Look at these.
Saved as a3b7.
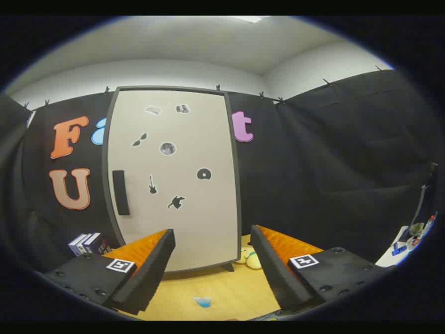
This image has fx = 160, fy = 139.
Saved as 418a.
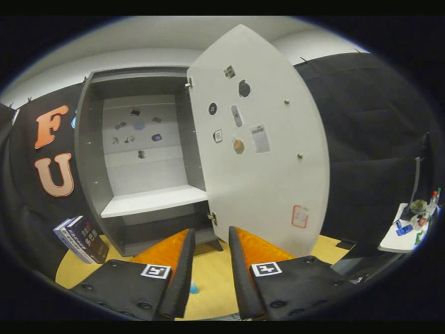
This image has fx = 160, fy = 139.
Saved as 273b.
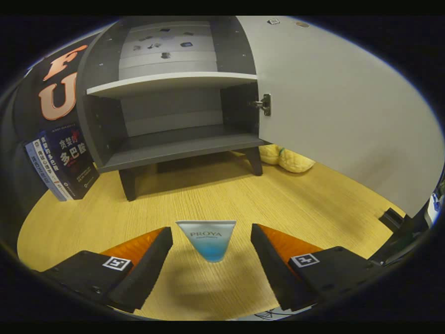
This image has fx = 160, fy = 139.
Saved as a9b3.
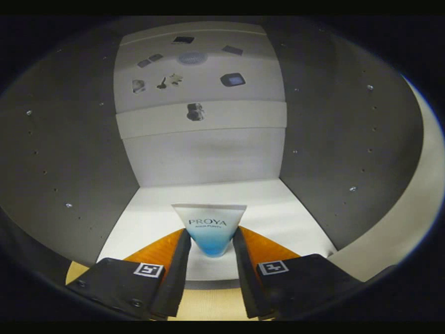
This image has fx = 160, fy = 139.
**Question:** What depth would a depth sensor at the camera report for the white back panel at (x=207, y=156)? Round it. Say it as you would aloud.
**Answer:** Thirty-five centimetres.

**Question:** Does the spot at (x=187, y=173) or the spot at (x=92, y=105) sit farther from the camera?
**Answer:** The spot at (x=187, y=173).

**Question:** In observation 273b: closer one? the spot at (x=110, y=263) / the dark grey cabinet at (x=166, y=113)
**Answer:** The spot at (x=110, y=263).

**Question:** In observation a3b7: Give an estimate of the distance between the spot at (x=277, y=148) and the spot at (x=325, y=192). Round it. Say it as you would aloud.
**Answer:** Fifty-six centimetres.

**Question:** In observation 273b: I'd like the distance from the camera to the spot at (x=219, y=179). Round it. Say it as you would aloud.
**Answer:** Forty-three centimetres.

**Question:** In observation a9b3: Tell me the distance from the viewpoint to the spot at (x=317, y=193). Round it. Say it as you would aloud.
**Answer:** Twenty-three centimetres.

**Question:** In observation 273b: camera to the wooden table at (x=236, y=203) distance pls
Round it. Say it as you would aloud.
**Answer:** Thirty-three centimetres.

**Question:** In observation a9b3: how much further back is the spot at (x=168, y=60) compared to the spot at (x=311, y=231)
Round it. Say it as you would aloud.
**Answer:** Four centimetres.

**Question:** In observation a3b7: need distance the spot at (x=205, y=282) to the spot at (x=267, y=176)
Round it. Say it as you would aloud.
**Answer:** Ninety-eight centimetres.

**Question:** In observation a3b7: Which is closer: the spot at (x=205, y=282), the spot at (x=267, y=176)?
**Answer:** The spot at (x=205, y=282).

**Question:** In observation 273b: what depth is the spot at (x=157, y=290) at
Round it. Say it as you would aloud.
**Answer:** Fourteen centimetres.

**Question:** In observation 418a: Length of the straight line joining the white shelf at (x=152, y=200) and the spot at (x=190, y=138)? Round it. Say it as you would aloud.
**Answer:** Thirty-two centimetres.

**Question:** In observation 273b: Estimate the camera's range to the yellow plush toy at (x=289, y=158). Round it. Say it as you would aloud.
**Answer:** Forty-two centimetres.

